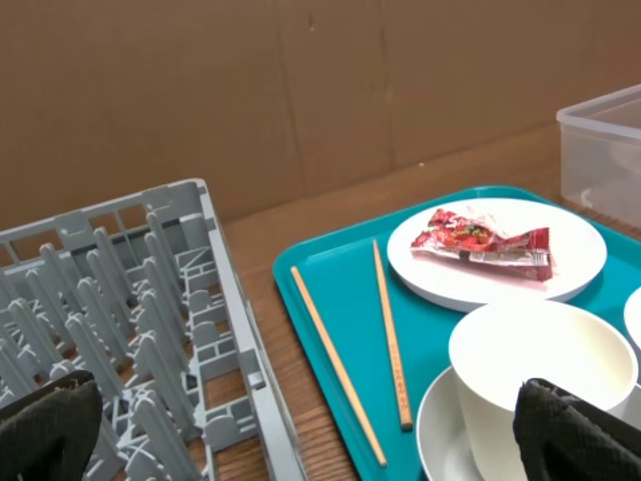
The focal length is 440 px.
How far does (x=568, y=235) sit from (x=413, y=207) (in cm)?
16.5

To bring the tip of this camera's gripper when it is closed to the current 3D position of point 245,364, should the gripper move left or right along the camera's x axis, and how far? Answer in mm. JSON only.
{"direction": "left", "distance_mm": 34}

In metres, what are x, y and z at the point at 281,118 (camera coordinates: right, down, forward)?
(-0.053, -0.164, 0.581)

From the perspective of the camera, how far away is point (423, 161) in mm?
686

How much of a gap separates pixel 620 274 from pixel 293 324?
0.915 ft

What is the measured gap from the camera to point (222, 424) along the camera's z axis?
0.275 m

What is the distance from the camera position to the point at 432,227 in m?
0.443

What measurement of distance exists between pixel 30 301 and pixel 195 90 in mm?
308

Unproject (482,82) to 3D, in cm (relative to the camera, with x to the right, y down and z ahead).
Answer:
(24.7, -24.1, 66.6)

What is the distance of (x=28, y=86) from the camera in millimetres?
469

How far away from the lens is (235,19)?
1.679 feet

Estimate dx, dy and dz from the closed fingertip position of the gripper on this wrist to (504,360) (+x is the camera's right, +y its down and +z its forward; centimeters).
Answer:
(9.7, 2.7, 12.7)

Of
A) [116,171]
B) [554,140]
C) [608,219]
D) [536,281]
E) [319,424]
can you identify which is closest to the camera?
[319,424]

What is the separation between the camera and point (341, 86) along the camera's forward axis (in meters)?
0.591

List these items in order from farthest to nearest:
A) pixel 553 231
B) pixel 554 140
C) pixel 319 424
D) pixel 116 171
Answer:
pixel 554 140 > pixel 116 171 > pixel 553 231 > pixel 319 424

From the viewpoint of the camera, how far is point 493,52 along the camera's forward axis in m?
0.651

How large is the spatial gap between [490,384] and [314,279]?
0.826ft

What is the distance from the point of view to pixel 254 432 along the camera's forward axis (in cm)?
27.9

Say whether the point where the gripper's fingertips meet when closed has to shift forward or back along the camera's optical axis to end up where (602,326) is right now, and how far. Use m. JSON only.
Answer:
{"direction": "forward", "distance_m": 0.110}

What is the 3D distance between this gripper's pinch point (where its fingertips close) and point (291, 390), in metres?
0.241

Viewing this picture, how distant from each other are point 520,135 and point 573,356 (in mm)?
573

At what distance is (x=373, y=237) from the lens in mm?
497

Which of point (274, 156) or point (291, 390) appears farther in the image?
point (274, 156)

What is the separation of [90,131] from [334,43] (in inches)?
12.75

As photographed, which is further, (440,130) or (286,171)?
(440,130)

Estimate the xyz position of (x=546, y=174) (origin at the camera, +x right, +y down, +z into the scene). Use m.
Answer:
(0.291, -0.085, 0.565)

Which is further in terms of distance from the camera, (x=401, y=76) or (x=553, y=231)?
(x=401, y=76)
